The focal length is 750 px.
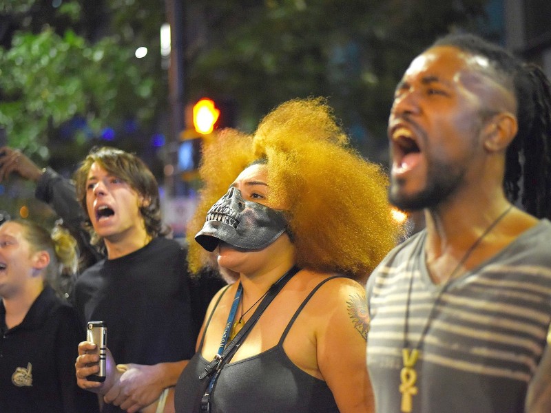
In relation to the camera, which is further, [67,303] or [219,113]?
[219,113]

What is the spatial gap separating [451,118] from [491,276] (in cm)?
39

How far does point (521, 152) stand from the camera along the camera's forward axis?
2039 mm

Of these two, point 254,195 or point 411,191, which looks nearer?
point 411,191

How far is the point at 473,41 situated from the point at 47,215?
5453 mm

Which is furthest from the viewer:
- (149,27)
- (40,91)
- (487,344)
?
(149,27)

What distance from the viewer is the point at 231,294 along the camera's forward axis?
3381 millimetres

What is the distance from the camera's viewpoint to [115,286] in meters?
4.08

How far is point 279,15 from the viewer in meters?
12.7

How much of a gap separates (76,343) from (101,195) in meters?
0.84

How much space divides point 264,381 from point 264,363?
0.07 meters

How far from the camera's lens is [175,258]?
4207 millimetres

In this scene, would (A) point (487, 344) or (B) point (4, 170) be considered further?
(B) point (4, 170)

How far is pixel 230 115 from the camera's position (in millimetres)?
10938

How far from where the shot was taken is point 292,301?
2.99 m

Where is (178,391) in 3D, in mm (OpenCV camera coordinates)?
(-404, 771, 3131)

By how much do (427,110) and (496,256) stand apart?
40 cm

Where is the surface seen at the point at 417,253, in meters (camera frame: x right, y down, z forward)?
(0.39, 0.13, 2.06)

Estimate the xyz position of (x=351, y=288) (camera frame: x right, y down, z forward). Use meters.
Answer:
(0.30, 0.32, 2.96)

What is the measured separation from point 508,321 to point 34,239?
352 cm

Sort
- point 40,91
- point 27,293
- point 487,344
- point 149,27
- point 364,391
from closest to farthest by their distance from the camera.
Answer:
1. point 487,344
2. point 364,391
3. point 27,293
4. point 40,91
5. point 149,27

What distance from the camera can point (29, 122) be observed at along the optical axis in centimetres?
1077

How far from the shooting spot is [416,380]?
186 centimetres
